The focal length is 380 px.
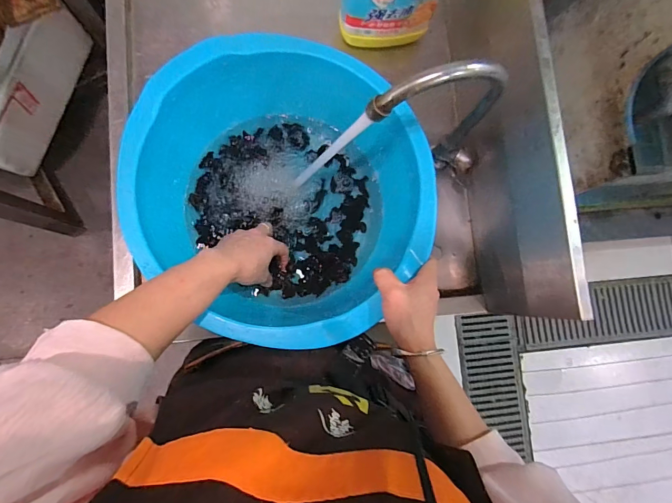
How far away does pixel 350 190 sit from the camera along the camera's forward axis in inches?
23.95

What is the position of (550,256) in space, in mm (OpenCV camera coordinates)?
(253, 6, 452)

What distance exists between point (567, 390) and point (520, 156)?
108.3 centimetres

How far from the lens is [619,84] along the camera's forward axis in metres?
0.811

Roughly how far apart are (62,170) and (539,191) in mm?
1478

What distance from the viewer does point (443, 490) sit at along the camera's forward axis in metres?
0.233

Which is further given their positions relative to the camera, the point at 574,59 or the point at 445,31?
the point at 574,59

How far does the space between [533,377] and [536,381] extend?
1.4 cm

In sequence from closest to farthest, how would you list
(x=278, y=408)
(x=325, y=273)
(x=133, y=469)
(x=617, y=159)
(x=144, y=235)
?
(x=133, y=469) < (x=278, y=408) < (x=144, y=235) < (x=325, y=273) < (x=617, y=159)

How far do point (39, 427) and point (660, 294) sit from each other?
1.694m

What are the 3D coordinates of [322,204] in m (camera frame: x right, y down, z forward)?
(-0.022, -0.076, 0.616)

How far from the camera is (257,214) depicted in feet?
1.895

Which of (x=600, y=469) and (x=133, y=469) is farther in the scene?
(x=600, y=469)

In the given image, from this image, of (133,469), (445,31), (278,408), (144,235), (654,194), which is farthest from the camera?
(654,194)

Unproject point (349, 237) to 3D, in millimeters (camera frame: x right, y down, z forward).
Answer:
(21, -22, 606)

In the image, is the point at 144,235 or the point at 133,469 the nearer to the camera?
the point at 133,469

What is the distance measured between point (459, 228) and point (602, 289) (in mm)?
986

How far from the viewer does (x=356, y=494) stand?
217 mm

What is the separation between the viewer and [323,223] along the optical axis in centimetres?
60.5

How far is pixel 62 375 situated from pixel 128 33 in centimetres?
58.5

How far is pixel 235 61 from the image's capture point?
1.633 ft

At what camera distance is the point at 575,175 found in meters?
0.931

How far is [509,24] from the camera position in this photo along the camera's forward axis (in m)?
0.515
